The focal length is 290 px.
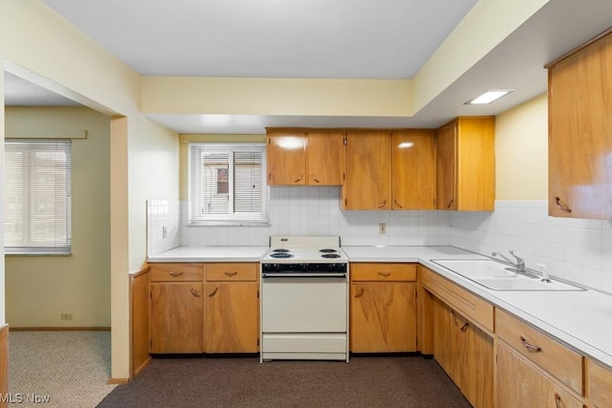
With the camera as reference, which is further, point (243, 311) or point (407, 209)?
point (407, 209)

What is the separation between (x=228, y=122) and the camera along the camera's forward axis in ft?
8.82

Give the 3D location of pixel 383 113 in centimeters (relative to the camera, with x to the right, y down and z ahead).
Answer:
(66, -77, 250)

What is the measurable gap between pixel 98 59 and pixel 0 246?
132 centimetres

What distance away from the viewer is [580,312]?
52.7 inches

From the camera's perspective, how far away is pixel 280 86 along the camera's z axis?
2.44 meters

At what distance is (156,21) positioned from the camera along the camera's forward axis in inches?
66.3

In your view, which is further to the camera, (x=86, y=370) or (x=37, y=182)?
(x=37, y=182)

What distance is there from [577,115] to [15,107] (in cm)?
455

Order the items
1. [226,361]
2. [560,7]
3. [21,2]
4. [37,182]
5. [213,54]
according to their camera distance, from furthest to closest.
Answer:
[37,182]
[226,361]
[213,54]
[21,2]
[560,7]

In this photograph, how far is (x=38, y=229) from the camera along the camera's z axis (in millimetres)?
3042

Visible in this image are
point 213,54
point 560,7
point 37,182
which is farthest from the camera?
point 37,182

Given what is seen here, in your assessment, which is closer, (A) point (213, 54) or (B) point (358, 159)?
(A) point (213, 54)

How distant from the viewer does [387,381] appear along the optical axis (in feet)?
7.34

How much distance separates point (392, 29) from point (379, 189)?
4.90 ft

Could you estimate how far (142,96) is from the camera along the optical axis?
7.94 ft

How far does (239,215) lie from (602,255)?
2898mm

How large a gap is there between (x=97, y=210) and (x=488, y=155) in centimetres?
381

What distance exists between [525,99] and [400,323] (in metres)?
2.00

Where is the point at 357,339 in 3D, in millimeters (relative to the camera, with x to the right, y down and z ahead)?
(448, 1170, 2539)

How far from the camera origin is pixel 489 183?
2507 millimetres

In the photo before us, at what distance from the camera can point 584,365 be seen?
3.40 ft

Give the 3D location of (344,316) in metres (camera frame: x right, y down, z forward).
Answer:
(0.33, 0.97, 2.51)
